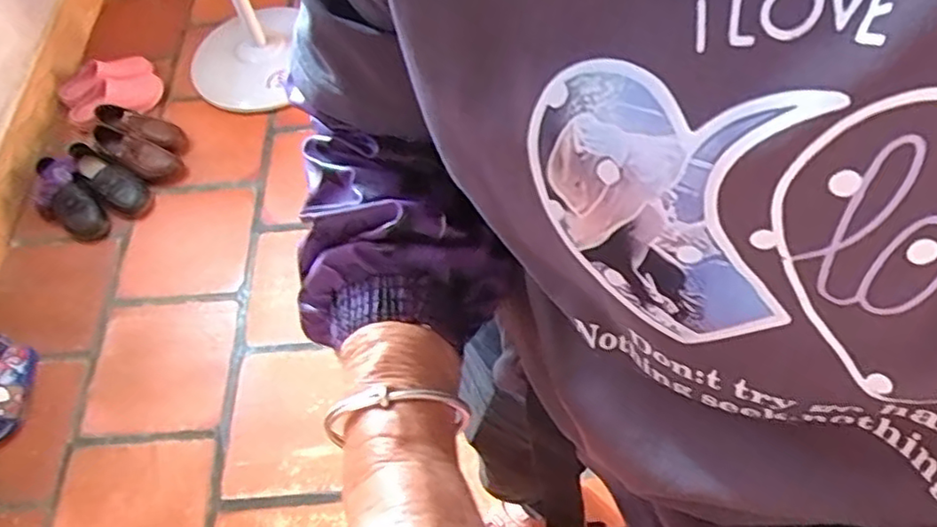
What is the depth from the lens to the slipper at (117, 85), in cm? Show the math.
Edge pixels: (59, 97), (161, 79)
Real span parallel to the image plane ~ 24.7 cm
Apparent span = sqrt((161 - 59)**2 + (97 - 79)**2) = 104 px
Focal length ~ 650 px
Distance = focal length * real span / apparent span = 650 * 24.7 / 104 = 154.4 cm
